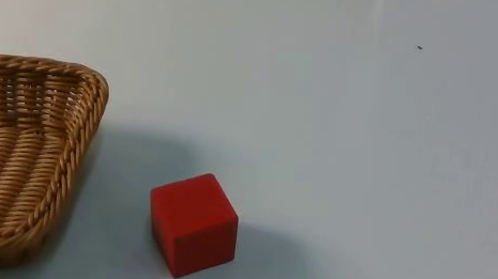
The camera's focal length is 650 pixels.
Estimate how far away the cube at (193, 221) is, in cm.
47.9
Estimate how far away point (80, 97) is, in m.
0.54
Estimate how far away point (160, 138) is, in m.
0.58
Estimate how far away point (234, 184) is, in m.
0.54
